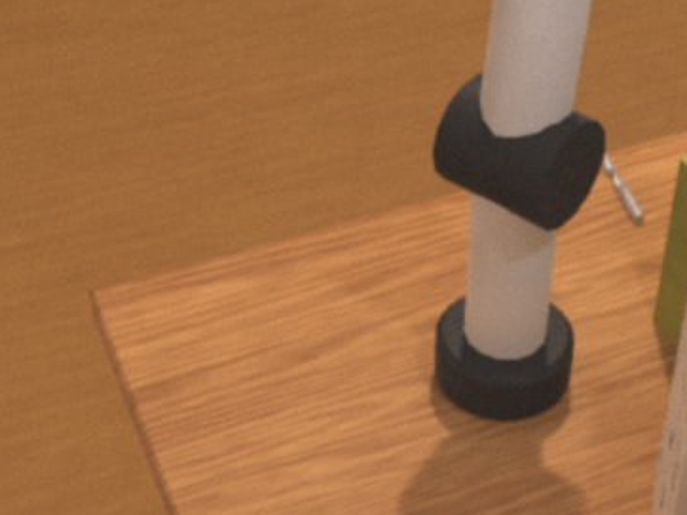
point (407, 251) depth from viewpoint (mm): 876
depth reading for point (604, 48) (mm): 2639
3D distance between point (655, 329) and point (8, 118) (mm): 1864
camera-to-point (655, 329) distance (mm): 820
point (422, 443) depth (from camera) (mm): 759
depth reading for point (8, 118) (mm): 2497
